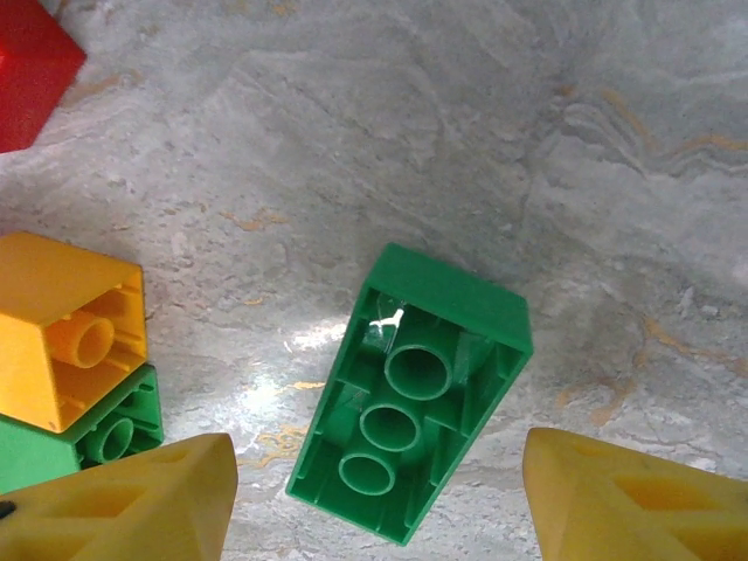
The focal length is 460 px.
Operator: Turning the image 90 degrees clockwise, in which half would the red brick seen at [29, 70] land, bottom or top?
Robot: top
Operator: If you slide a sheet of paper down over the printed photo from its top edge, which of the red brick seen at [29, 70] or the orange brick seen at [70, 339] gets hidden first?
Robot: the red brick
Operator: If the green brick seen at [409, 409] stays put and the red brick seen at [29, 70] is nudged so they separate, which way is the red brick seen at [29, 70] nudged, right or left, as the camera sees it?
Robot: left
Operator: From the camera's viewpoint, should the orange brick seen at [70, 339] be moved left or right to close the sideways gap to the green brick seen at [409, 409]?
Robot: right
